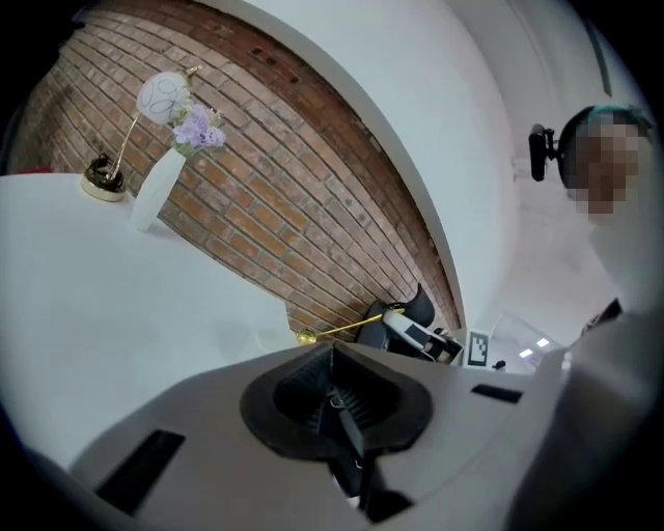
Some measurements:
Range to point [324, 313]?
~706 mm
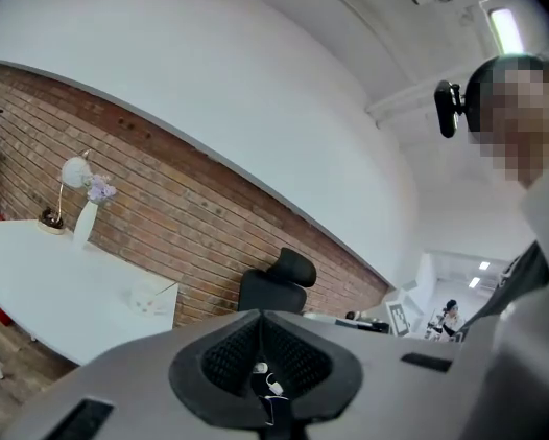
Range to point [348, 197]?
~1143 mm
